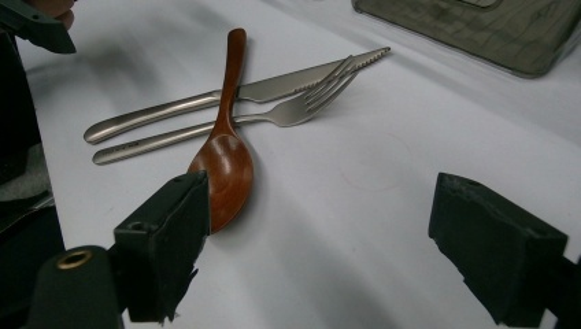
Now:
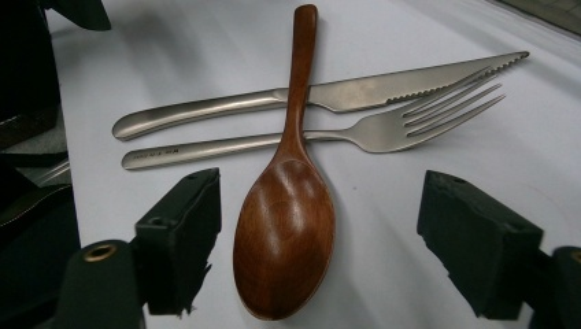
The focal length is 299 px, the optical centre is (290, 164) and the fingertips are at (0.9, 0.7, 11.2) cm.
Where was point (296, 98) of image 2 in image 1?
[227, 93]
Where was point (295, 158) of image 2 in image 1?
[225, 134]
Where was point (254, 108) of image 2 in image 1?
[197, 107]
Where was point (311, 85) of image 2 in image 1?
[241, 85]
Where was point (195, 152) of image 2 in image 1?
[152, 143]
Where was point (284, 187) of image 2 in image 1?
[219, 155]
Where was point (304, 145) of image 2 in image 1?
[234, 126]
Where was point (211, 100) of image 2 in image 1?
[164, 105]
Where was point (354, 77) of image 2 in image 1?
[272, 76]
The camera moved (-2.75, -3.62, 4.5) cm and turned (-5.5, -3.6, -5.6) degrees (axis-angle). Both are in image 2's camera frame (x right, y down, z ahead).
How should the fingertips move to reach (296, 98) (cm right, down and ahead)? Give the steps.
In image 1: (227, 93)
Lens distortion: small
With the camera's turn undone = (227, 93) rotated by (5.5, 3.6, 5.6) degrees = (254, 58)
Shift in x = 254 - 296 = -42 px
Pixels from centre = 254 - 290 = -36 px
Depth = (focal length * move right - pixels from centre * move ahead) / shift = (299 * (-2.75) - (-36) * 4.5) / (-42) = (-822.25 - (-162)) / (-42) = -660.25 / (-42) = 15.7 cm
Right of the camera = (x - centre x) * depth / focal length = (296 - 290) * 15.7 / 299 = 0.3 cm
Down from the camera = (y - centre y) * depth / focal length = (98 - 164) * 15.7 / 299 = -3.5 cm
Offset = (right, down, depth) - fingertips = (0.3, -3.5, 15.7) - (0.9, 0.7, 11.2) = (-0.6, -4.2, 4.5) cm
Between the fingers? no
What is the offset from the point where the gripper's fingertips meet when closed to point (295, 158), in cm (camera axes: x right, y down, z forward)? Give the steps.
In image 1: (225, 134)
Lens distortion: small
With the camera's turn undone = (225, 134) rotated by (5.5, 3.6, 5.6) degrees = (248, 100)
Shift in y = 100 - 158 = -58 px
Pixels from centre = 100 - 164 = -64 px
Depth = (focal length * move down - pixels from centre * move ahead) / shift = (299 * (-3.62) - (-64) * 4.5) / (-58) = (-1082.38 - (-288)) / (-58) = -794.38 / (-58) = 13.7 cm
Right of the camera = (x - centre x) * depth / focal length = (295 - 290) * 13.7 / 299 = 0.2 cm
Down from the camera = (y - centre y) * depth / focal length = (158 - 164) * 13.7 / 299 = -0.3 cm
Offset = (right, down, depth) - fingertips = (0.2, -0.3, 13.7) - (0.9, 0.7, 11.2) = (-0.7, -1.0, 2.5) cm
Between the fingers? no
